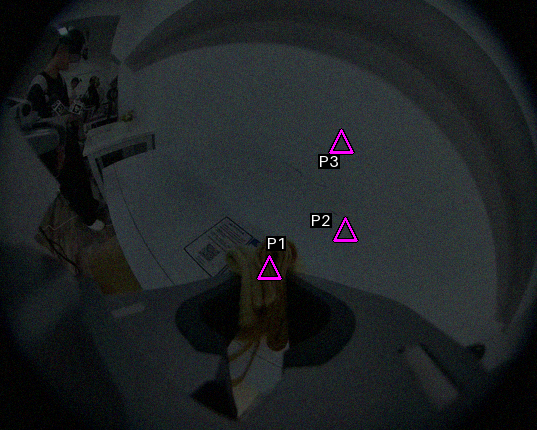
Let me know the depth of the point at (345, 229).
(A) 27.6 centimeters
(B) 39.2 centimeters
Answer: B
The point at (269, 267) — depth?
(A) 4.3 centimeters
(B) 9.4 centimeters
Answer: B
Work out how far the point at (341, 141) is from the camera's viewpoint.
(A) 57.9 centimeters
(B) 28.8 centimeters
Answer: B
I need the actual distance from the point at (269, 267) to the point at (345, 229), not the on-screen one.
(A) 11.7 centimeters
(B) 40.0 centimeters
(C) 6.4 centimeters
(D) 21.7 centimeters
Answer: B
